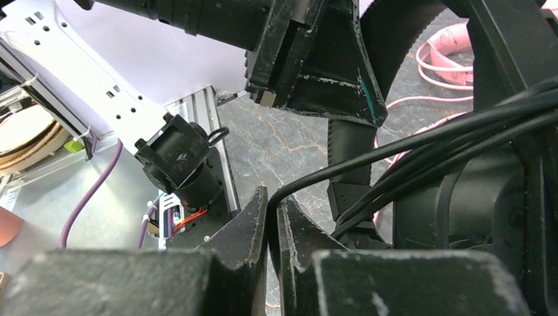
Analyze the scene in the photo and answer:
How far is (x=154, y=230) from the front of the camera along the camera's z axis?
499 millimetres

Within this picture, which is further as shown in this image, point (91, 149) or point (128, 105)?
point (91, 149)

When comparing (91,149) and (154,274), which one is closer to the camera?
(154,274)

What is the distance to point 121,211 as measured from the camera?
55.1 centimetres

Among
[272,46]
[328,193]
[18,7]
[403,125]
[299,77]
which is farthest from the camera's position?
[403,125]

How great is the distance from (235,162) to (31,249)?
0.392 metres

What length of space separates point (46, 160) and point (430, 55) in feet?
2.722

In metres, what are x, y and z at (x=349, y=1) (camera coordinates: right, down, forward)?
(0.037, -0.081, 0.166)

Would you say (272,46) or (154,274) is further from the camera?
(272,46)

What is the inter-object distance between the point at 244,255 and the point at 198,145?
35.3 cm

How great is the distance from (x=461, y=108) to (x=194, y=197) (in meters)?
0.404

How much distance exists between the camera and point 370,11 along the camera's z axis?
177mm

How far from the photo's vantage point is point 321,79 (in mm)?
195

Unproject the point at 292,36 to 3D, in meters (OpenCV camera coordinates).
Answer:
(0.007, -0.063, 0.168)

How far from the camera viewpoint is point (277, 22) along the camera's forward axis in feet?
0.514

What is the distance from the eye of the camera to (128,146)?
0.383 metres

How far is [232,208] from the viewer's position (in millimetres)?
479

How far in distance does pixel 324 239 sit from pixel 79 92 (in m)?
0.377

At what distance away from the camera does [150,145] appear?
0.384m

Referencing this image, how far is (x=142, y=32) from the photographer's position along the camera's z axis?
620mm

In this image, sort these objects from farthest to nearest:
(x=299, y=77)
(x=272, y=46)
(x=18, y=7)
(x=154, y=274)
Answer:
1. (x=18, y=7)
2. (x=299, y=77)
3. (x=272, y=46)
4. (x=154, y=274)

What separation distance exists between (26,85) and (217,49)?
0.366 metres

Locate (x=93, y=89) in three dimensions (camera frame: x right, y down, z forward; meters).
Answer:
(-0.212, -0.078, 0.366)
